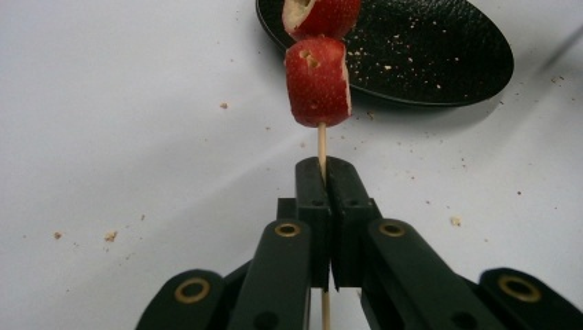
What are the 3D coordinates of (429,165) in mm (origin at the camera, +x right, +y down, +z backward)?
(85, 0, -183)

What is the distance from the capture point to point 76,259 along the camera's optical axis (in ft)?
0.412

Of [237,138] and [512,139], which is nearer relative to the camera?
[237,138]

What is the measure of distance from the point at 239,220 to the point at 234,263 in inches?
0.82

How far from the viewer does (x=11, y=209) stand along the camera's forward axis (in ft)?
0.440

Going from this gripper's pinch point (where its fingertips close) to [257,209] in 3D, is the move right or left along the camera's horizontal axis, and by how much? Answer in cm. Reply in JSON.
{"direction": "left", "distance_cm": 2.7}

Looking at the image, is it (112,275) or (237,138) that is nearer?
(112,275)

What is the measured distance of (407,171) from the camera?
178 millimetres

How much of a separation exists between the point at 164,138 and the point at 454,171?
174 mm

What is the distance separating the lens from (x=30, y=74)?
18.3 centimetres

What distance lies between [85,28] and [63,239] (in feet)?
0.548

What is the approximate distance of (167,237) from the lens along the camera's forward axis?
0.448 ft

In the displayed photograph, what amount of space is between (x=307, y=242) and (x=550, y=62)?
0.344m

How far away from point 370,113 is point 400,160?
41mm

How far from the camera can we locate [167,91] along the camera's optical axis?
0.190 m

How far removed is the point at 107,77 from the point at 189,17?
0.089 metres

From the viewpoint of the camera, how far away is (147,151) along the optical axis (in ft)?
0.529

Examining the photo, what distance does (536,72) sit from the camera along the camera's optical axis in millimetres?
267

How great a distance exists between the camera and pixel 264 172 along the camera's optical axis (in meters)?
0.164

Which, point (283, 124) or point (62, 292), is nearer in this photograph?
point (62, 292)

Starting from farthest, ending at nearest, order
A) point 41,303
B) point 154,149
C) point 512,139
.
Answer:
point 512,139
point 154,149
point 41,303

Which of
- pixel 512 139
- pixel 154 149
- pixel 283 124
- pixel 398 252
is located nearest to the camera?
pixel 398 252

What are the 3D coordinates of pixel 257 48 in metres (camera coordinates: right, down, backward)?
(-0.026, -0.090, -0.229)

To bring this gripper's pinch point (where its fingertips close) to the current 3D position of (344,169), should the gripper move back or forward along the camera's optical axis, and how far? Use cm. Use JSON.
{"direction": "back", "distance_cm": 2.0}

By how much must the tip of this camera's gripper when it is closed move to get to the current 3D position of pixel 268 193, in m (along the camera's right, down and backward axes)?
(-0.022, 0.007, -0.043)

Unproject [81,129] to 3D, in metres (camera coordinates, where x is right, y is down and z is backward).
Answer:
(-0.117, -0.020, -0.164)

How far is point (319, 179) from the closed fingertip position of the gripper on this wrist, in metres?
0.024
